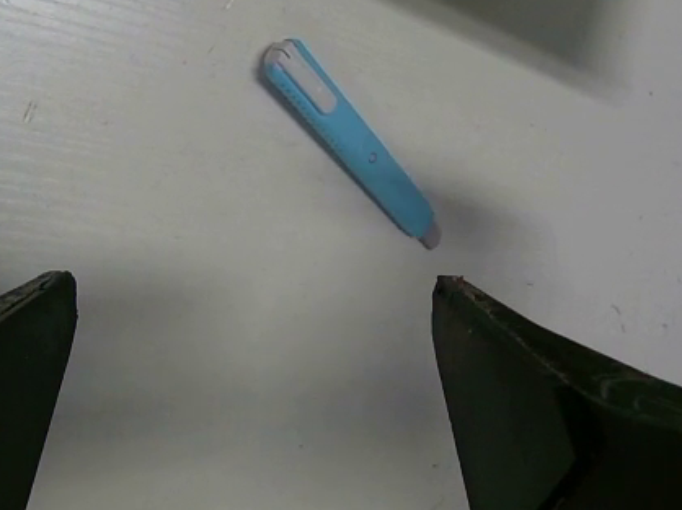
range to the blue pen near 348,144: 27.0 centimeters
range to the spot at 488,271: 37.1 centimeters
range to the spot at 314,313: 29.6 centimeters
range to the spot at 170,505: 27.4 centimeters
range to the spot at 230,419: 28.2 centimeters
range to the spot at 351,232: 29.7 centimeters
